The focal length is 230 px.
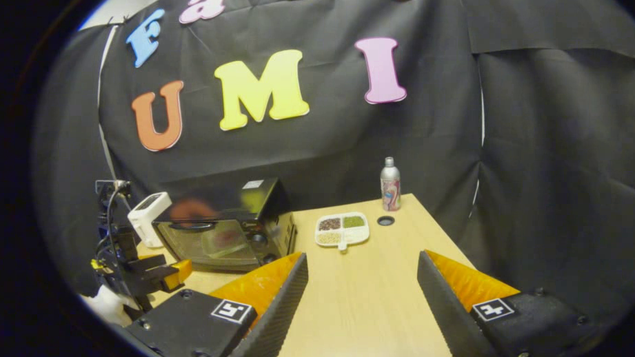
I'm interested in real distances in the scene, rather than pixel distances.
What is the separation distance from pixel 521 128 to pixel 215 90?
1149mm

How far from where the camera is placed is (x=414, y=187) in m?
0.839

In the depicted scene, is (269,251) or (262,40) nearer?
(269,251)

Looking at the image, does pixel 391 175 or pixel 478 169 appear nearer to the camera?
pixel 391 175

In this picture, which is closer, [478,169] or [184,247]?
[184,247]

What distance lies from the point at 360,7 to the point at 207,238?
3.307ft

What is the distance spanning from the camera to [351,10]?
23.95 inches

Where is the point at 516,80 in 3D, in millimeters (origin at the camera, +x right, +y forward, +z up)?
(669, 451, 394)

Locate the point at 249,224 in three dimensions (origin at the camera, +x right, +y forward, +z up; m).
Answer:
(-0.145, 0.435, -0.107)

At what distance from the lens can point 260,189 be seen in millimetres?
563

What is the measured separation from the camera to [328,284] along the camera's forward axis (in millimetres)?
446

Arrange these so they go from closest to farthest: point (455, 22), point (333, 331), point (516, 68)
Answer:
point (333, 331)
point (516, 68)
point (455, 22)

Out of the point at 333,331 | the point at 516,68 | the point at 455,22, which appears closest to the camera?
the point at 333,331

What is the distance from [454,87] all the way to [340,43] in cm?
49.2

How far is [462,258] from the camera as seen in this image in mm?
402

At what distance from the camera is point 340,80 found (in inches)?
28.10

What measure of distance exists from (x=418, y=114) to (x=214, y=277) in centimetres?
92.3

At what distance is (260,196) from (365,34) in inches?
28.96

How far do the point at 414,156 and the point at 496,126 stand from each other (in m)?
0.379

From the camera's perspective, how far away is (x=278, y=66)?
70.8 centimetres

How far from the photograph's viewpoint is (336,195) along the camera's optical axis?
862 mm

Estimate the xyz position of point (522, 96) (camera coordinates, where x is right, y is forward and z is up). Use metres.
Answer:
(0.681, 0.450, 0.322)

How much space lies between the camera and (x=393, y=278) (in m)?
0.416
